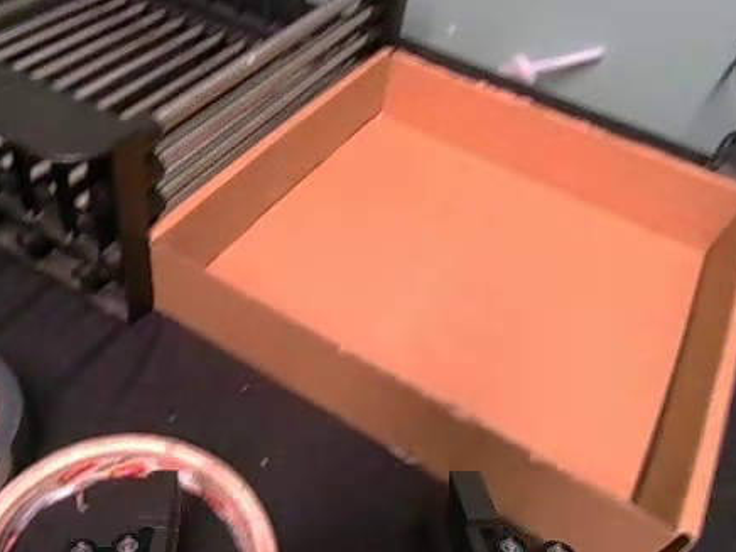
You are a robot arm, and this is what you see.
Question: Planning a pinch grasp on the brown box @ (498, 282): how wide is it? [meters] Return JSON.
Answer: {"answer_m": 0.203}

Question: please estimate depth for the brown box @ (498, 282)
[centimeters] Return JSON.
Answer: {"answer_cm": 30.1}

